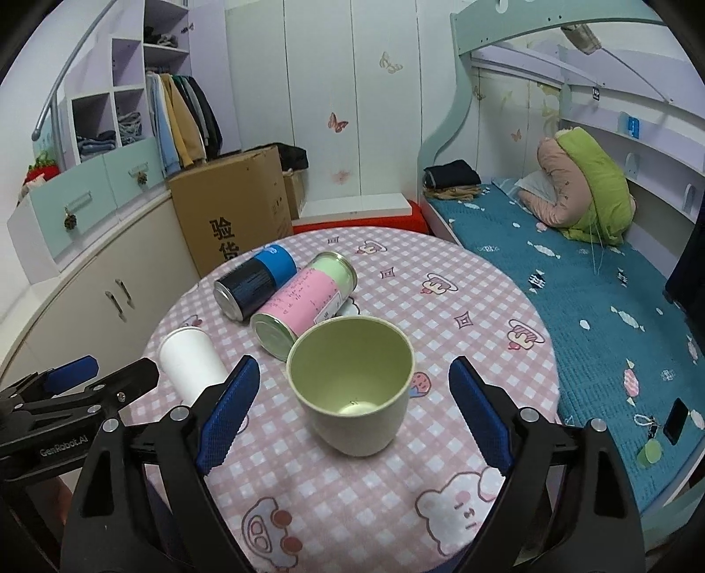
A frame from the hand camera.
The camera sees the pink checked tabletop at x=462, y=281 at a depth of 379mm.
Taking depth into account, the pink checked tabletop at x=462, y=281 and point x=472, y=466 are 266mm apart.
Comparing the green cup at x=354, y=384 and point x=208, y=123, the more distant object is point x=208, y=123.
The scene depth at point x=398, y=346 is 175mm.
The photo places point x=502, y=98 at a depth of 1260mm.
